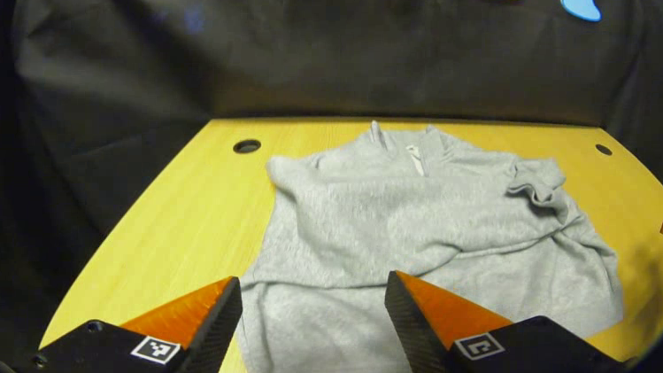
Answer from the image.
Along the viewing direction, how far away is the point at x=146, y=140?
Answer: 21.6 in
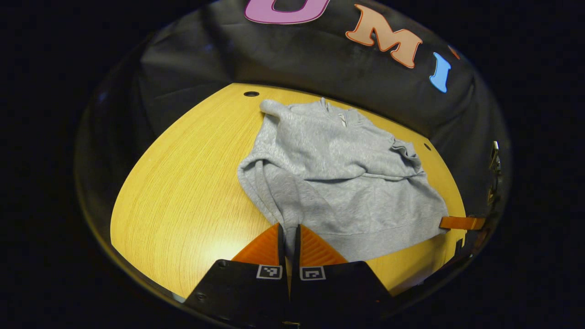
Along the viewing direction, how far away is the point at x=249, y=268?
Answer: 2.5 in
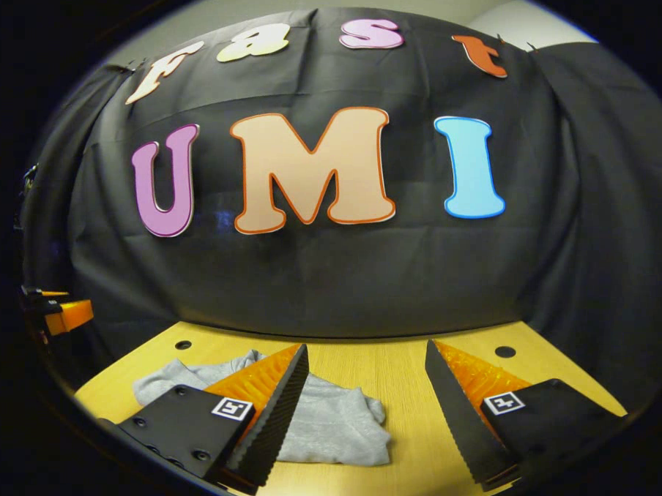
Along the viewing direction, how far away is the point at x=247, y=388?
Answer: 3.4 in
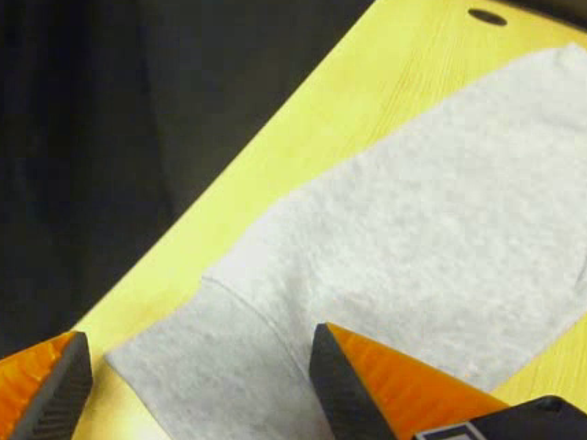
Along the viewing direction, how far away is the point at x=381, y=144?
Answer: 10.1 in
